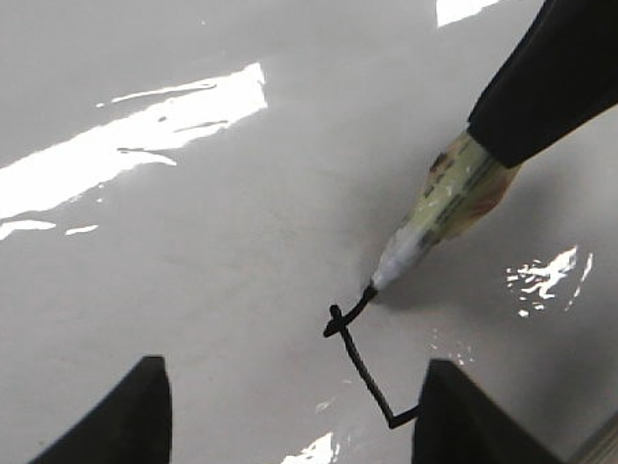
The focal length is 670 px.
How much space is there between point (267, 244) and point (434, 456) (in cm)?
16.8

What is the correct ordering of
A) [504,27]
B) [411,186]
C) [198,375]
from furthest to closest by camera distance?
[504,27] → [411,186] → [198,375]

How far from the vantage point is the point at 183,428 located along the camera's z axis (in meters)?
0.23

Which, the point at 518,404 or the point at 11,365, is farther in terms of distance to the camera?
the point at 518,404

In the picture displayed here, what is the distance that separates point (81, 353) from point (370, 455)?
0.11m

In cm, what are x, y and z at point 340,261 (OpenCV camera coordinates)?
(1.3, 1.2, 27.2)

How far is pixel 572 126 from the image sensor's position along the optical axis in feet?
0.71

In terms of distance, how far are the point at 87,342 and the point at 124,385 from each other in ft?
0.45

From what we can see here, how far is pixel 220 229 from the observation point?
25.9cm

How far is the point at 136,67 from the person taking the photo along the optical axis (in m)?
0.27

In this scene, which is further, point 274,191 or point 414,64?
point 414,64

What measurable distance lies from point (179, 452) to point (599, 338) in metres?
0.19

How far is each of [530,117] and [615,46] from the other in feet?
0.11

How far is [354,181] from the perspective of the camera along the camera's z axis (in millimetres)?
288

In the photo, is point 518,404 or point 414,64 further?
point 414,64

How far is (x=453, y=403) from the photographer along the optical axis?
96mm

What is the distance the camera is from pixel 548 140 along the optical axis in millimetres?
222

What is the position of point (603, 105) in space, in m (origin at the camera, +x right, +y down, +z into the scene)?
(0.091, -0.039, 0.208)

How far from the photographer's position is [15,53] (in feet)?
0.84

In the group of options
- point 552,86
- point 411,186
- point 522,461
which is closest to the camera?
point 522,461

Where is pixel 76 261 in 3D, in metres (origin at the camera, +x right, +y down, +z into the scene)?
(-0.082, 0.010, 0.236)

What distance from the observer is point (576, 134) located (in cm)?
34.5

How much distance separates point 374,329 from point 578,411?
9.4cm
